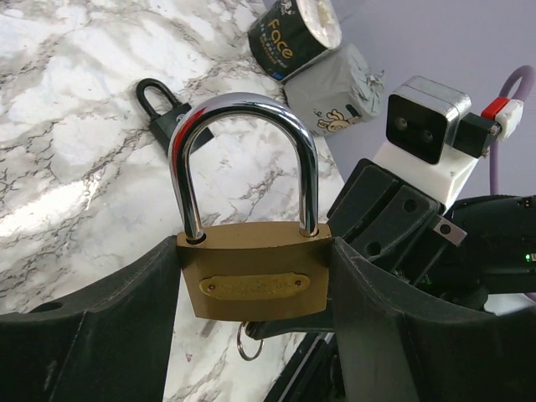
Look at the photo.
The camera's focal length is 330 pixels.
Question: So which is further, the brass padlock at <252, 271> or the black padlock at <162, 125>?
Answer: The black padlock.

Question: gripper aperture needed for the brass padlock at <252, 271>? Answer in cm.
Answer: About 5.5 centimetres.

